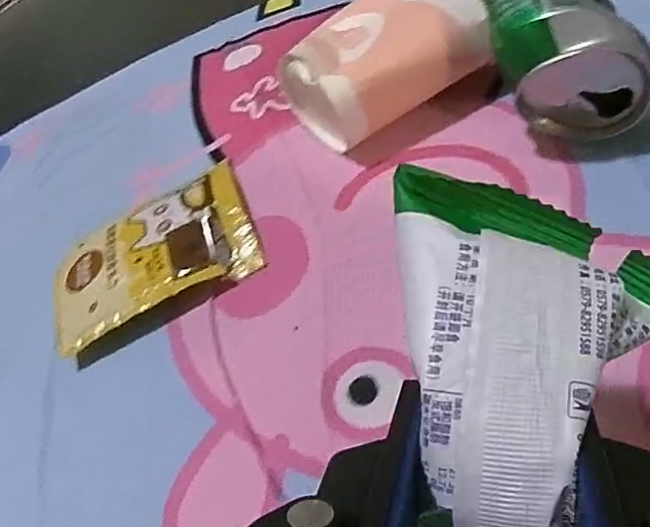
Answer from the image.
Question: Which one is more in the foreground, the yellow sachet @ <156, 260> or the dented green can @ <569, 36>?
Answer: the dented green can

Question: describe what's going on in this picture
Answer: a dark gripper is at the bottom of the view, right by a green and white wrapper printed with small text. a small yellow packet, a pink and white paper cup and a green and silver can are scattered around it. they're all on a light blue surface with a big pink cartoon character on it.

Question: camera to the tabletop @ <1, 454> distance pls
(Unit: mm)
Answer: 235mm

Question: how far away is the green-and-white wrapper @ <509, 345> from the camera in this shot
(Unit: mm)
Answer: 94mm

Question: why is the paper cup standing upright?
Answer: it isn't, it's lying on its side

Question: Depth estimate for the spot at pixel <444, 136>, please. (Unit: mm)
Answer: 254mm

